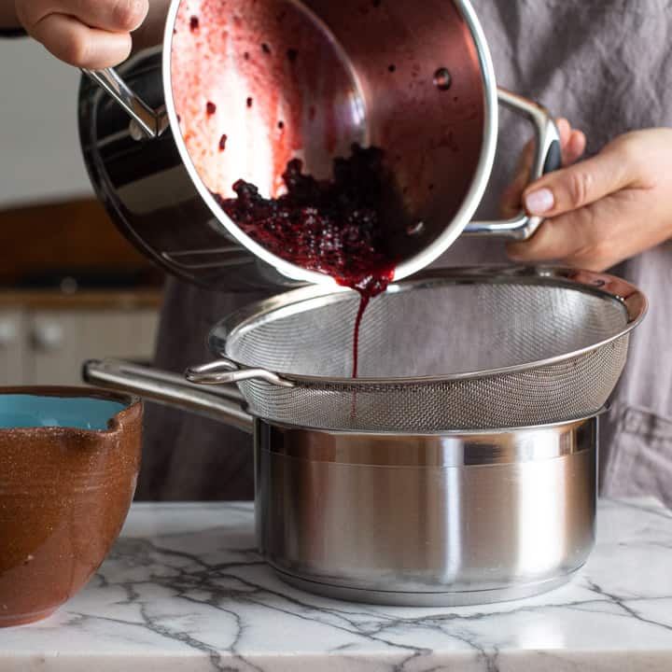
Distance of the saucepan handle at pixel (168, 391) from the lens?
roughly 0.874 meters

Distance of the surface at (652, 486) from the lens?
roughly 1.054 meters

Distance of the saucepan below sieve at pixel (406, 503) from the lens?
roughly 0.759 meters

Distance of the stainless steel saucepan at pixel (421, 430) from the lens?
roughly 0.760 meters

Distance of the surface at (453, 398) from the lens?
roughly 0.786 meters

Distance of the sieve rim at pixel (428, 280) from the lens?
roughly 1.008 meters

